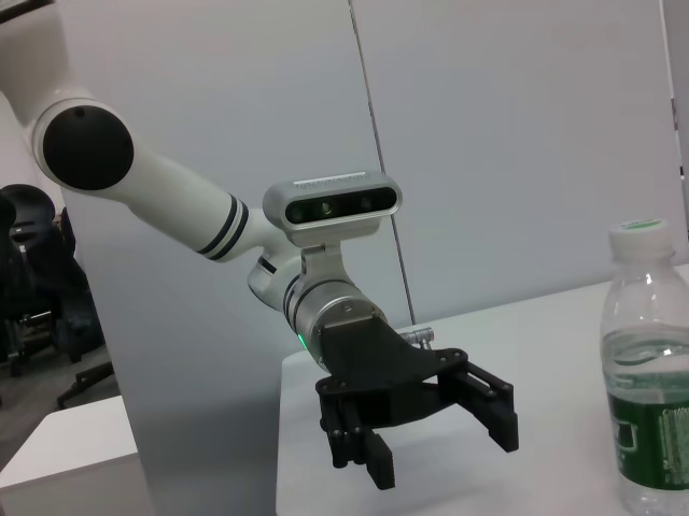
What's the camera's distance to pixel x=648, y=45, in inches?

About 34.5 inches

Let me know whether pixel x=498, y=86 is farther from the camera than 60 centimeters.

Yes

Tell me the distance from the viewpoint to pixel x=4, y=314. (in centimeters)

About 295.2 centimeters

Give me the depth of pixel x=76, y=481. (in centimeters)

About 122.6 centimeters

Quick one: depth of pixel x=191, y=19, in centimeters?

About 80.1 centimeters

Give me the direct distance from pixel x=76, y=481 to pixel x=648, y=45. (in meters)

About 1.197 meters

